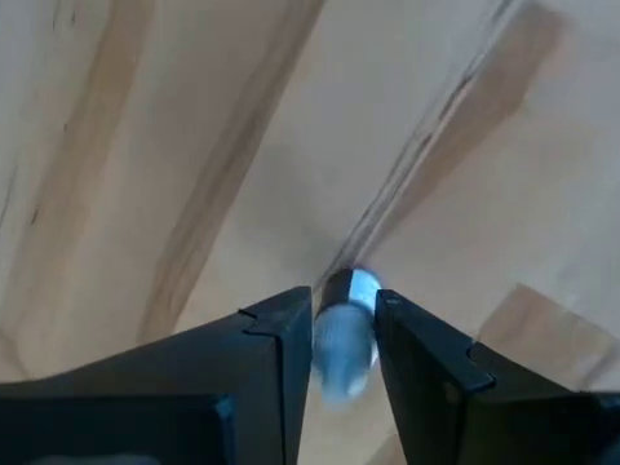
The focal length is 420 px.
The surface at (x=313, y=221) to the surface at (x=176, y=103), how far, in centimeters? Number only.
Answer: 5.6
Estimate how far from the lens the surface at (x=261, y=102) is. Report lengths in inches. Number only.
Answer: 4.9
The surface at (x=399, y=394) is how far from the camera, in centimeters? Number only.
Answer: 8.6
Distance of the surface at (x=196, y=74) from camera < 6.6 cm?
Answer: no
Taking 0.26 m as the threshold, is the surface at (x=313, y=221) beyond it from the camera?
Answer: no
